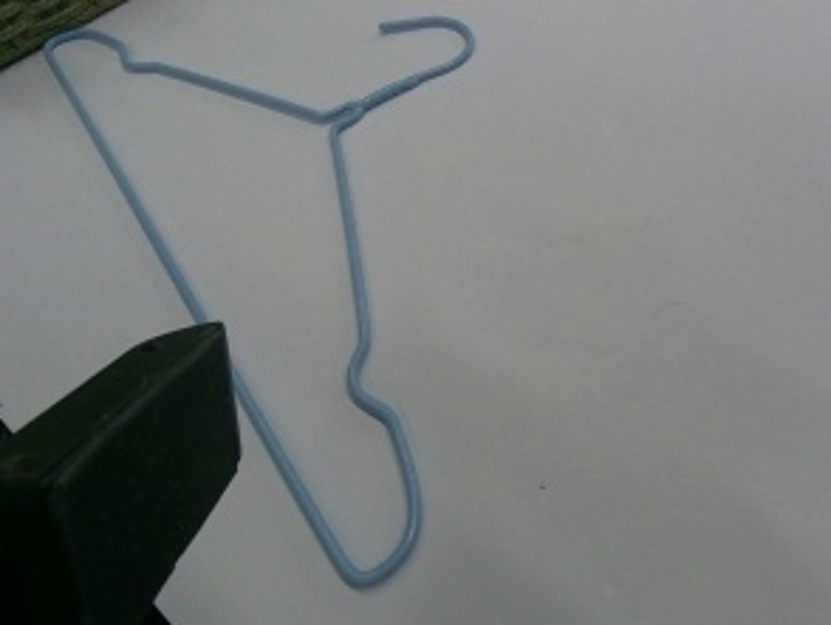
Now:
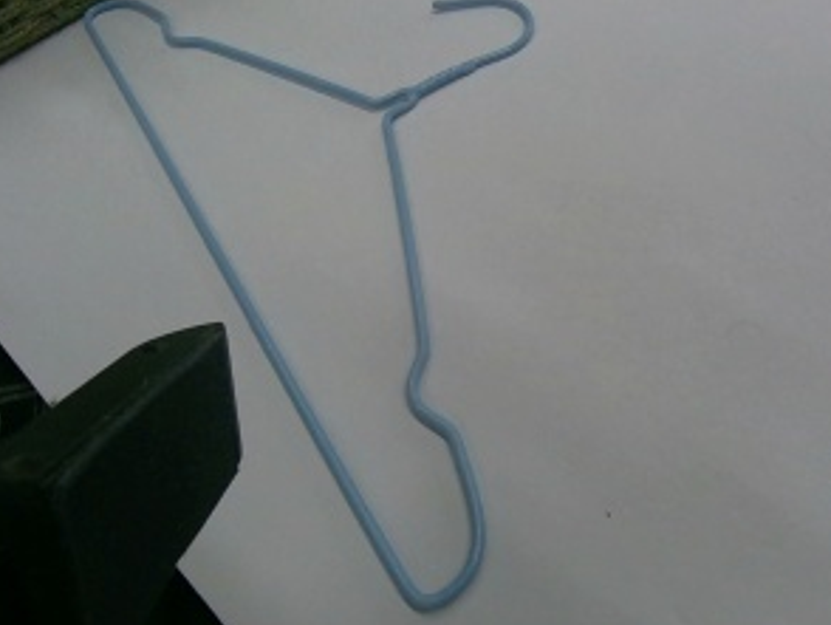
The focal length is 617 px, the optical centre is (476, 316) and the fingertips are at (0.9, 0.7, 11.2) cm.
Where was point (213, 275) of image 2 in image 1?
[164, 283]
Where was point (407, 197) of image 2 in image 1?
[352, 202]
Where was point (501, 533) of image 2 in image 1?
[438, 511]
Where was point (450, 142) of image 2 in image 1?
[394, 150]
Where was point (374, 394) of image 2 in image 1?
[315, 383]
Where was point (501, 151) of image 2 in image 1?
[443, 157]
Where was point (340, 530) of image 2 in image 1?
[279, 513]
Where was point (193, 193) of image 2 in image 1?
[146, 207]
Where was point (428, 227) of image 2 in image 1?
[371, 229]
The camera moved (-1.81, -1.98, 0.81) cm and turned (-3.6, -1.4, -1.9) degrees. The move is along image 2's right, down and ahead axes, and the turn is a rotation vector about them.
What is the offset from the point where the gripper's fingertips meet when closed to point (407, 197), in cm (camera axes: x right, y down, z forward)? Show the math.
Match in image 1: (352, 202)
Lens distortion: small
With the camera's turn undone = (352, 202) rotated by (3.6, 1.4, 1.9) degrees = (371, 158)
Parallax in y = 158 - 197 = -39 px
Pixels from centre = 158 - 316 = -158 px
Depth = (focal length · move down - pixels from centre · move ahead) / parallax = (617 · (-1.98) - (-158) · 0.81) / (-39) = (-1221.66 - (-127.98)) / (-39) = -1093.68 / (-39) = 28.0 cm
Right of the camera = (x - centre x) · depth / focal length = (407 - 476) · 28.0 / 617 = -3.1 cm
Down from the camera = (y - centre y) · depth / focal length = (197 - 316) · 28.0 / 617 = -5.4 cm
Offset = (right, down, depth) - fingertips = (-3.1, -5.4, 28.0) - (0.9, 0.7, 11.2) = (-4.0, -6.1, 16.8) cm
Is that point where the fingertips would close? no
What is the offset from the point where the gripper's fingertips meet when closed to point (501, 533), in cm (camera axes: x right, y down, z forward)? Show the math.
Match in image 1: (438, 511)
Lens distortion: small
With the camera's turn undone = (438, 511) rotated by (3.6, 1.4, 1.9) degrees = (448, 468)
Parallax in y = 468 - 533 = -65 px
Pixels from centre = 468 - 316 = 152 px
Depth = (focal length · move down - pixels from centre · move ahead) / parallax = (617 · (-1.98) - 152 · 0.81) / (-65) = (-1221.66 - 123.12) / (-65) = -1344.78 / (-65) = 20.7 cm
Right of the camera = (x - centre x) · depth / focal length = (501 - 476) · 20.7 / 617 = 0.8 cm
Down from the camera = (y - centre y) · depth / focal length = (533 - 316) · 20.7 / 617 = 7.3 cm
Offset = (right, down, depth) - fingertips = (0.8, 7.3, 20.7) - (0.9, 0.7, 11.2) = (-0.1, 6.6, 9.5) cm
Is that point where the fingertips would close? no
